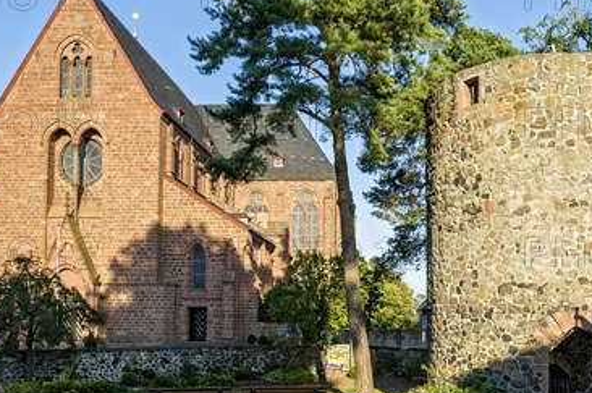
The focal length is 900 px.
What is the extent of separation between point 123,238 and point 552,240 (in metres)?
26.3

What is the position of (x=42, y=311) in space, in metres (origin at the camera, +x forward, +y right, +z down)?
(29.30, -8.03, 3.64)

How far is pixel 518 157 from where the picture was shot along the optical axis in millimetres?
18098

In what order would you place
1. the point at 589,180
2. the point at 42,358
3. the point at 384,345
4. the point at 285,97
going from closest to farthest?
the point at 589,180 → the point at 285,97 → the point at 42,358 → the point at 384,345

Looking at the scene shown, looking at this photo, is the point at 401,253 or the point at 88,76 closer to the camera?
the point at 401,253

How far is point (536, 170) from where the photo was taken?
17.9 meters

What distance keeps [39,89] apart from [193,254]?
411 inches

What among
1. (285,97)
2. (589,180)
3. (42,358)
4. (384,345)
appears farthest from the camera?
(384,345)

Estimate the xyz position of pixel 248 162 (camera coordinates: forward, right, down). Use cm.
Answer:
(2508, -132, -95)

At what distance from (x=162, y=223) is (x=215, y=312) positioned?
15.4 feet

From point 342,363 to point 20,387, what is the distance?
38.5 feet

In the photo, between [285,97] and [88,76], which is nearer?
[285,97]

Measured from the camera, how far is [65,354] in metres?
31.1

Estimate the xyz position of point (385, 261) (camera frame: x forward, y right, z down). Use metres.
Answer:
(35.00, 3.52, 2.53)

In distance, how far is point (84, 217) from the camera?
41.1 metres

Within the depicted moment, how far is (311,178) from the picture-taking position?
64762 millimetres

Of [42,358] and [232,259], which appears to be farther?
[232,259]

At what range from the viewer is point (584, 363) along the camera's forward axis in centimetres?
1880

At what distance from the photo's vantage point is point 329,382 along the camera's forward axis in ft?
107

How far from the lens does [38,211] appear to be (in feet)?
134

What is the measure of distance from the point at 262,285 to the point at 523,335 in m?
29.4

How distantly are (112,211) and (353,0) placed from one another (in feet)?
70.4

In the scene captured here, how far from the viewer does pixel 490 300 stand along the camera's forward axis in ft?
60.0
